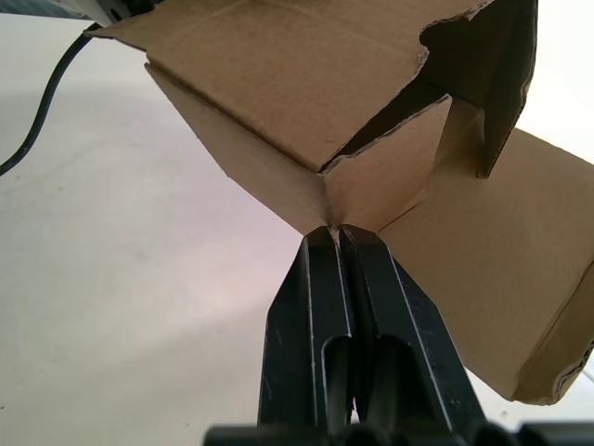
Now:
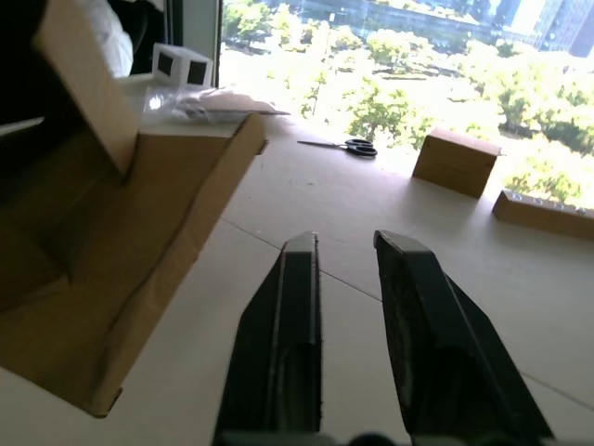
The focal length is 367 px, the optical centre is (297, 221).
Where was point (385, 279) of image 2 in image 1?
on the gripper
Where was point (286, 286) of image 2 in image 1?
on the gripper
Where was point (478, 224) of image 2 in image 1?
out of view
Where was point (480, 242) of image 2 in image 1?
out of view
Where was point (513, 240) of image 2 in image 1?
out of view
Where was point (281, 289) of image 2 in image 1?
on the gripper
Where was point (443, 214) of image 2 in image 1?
out of view
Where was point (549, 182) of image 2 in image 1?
out of view
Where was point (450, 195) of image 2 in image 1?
out of view
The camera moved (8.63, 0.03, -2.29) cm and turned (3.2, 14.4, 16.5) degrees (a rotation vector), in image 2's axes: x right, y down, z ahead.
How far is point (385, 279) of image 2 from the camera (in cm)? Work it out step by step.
Match in image 1: it moves with the camera, so can't triangulate
Estimated depth ≈ 8.8 cm
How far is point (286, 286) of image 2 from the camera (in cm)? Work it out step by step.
Match in image 1: it moves with the camera, so can't triangulate
Estimated depth ≈ 7.1 cm
